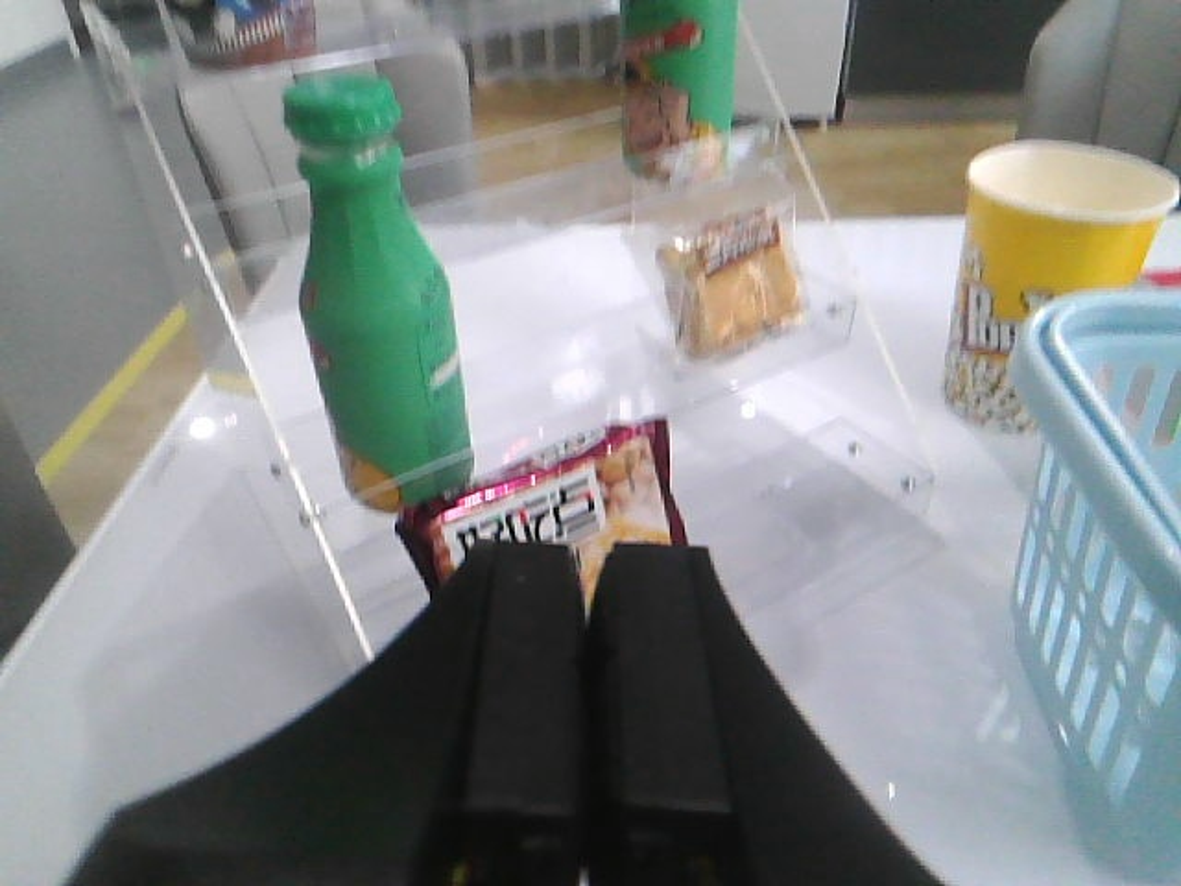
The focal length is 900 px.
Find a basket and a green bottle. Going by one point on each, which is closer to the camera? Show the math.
Basket: at (1097, 355), depth ≈ 42.8 cm
Green bottle: at (375, 294), depth ≈ 37.7 cm
Comparison: 37.7 < 42.8
Closer to the camera: green bottle
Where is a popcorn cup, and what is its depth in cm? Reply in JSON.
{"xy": [1063, 213], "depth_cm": 52.1}
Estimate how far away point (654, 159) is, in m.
0.515
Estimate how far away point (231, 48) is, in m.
0.433
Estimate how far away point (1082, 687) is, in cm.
40.5
